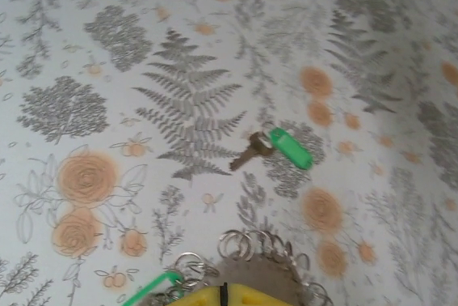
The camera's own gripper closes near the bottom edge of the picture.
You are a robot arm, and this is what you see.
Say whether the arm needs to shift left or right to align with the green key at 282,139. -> Right.
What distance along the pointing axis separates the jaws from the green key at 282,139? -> 20.9 cm.
